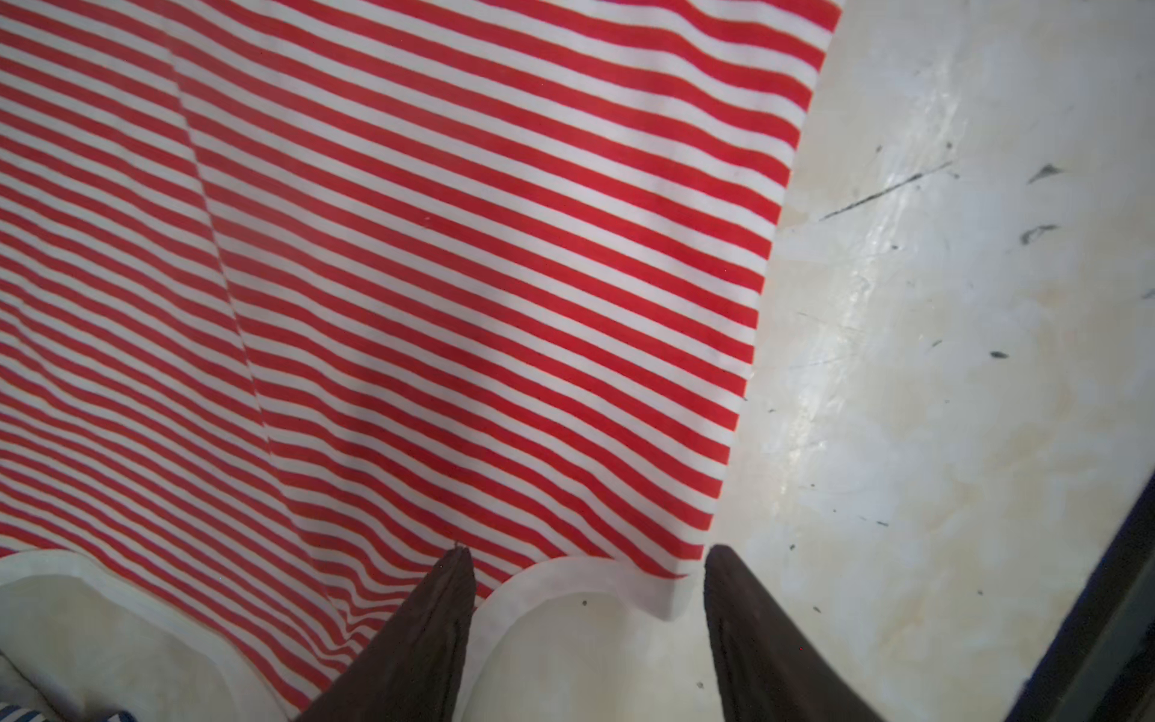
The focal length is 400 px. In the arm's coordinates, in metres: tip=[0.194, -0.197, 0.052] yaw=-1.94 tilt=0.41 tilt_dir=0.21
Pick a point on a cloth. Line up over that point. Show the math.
Cloth: pixel (387, 244)
Spot straight below the gripper: (608, 489)
Offset right in the picture: about -0.079 m
Offset up in the picture: about 0.078 m
Picture right, in the arm's axes = (cos(yaw), sin(yaw)) = (cos(-1.94), sin(-1.94)) = (-0.361, -0.933)
Picture up, in the arm's axes = (-sin(yaw), cos(yaw)) = (0.933, -0.361)
Move = offset right * picture right + offset up * picture up = -0.079 * (-0.361, -0.933) + 0.078 * (0.933, -0.361) = (0.101, 0.046) m
Goal = tip + move = (0.194, -0.197) + (0.101, 0.046) = (0.295, -0.151) m
Length of the move = sqrt(0.101^2 + 0.046^2) = 0.111 m
Already lined up (within 0.02 m)? 0.111 >= 0.02, so no
